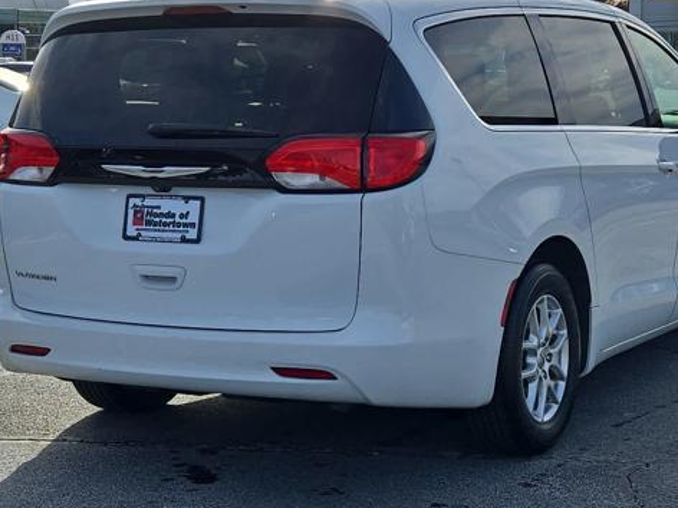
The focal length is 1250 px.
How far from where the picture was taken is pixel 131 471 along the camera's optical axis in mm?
4855

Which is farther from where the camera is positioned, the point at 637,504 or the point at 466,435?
the point at 466,435

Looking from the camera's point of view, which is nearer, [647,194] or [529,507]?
[529,507]

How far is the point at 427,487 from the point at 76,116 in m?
1.88

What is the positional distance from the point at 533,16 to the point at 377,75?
131cm

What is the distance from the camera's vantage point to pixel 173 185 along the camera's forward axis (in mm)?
4394

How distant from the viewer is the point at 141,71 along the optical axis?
4.56 meters

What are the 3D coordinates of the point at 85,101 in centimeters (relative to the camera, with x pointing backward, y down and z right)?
(-466, -57, -94)

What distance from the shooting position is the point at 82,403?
19.2 ft

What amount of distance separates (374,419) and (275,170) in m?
1.69

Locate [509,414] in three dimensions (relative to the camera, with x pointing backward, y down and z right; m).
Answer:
(-4.74, 0.61, 0.65)

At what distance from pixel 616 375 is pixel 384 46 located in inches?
106

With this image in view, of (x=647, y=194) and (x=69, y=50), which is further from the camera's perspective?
(x=647, y=194)

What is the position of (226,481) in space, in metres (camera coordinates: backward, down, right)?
(-4.71, 0.85, -0.42)

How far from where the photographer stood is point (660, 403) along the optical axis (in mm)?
5746

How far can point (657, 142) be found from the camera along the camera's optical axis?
5.85 metres

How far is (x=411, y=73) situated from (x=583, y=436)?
1.83 m

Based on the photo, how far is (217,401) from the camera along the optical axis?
5.89m

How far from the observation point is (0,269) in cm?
485

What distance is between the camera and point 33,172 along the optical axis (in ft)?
15.5

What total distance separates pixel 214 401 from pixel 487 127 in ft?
6.77
